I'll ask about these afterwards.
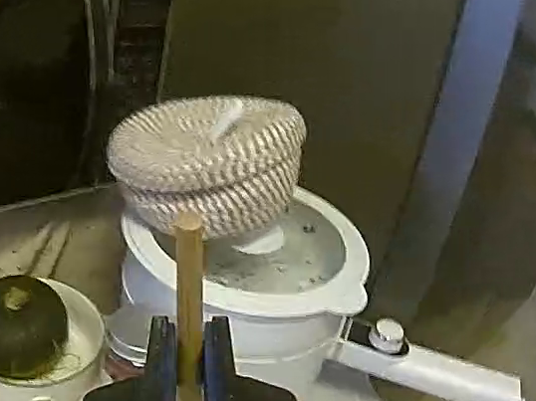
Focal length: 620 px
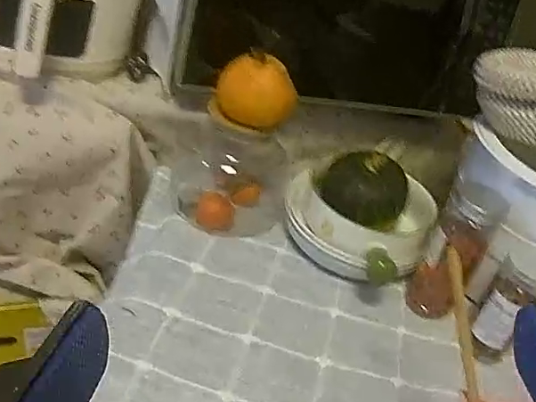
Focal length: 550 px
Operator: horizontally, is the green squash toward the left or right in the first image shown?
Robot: left
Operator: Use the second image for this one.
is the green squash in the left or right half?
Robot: right
